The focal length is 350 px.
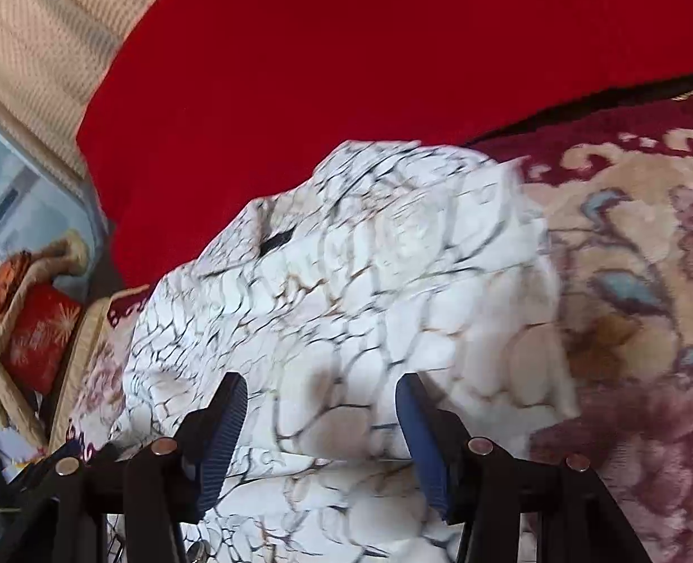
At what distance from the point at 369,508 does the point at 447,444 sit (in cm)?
7.5

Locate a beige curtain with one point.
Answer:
[31, 5]

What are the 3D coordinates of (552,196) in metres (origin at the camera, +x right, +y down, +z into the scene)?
(0.162, -0.066, 0.230)

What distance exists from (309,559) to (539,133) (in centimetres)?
38.9

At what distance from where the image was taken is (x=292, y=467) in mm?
157

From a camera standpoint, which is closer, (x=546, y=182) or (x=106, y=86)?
(x=546, y=182)

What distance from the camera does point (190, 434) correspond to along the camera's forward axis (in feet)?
0.26

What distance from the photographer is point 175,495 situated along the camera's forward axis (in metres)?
0.06

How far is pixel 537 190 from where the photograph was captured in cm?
24.3

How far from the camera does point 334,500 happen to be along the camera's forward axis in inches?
5.31

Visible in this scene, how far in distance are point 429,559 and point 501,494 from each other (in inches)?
3.67

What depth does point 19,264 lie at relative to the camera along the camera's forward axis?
2.080 ft

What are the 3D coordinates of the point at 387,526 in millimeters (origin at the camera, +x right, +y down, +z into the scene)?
(20, 103, 119)

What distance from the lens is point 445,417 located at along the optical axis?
92 mm

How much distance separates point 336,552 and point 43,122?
4.750ft

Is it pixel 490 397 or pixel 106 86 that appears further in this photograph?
pixel 106 86

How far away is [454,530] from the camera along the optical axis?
0.11 meters

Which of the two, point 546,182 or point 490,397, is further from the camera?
point 546,182
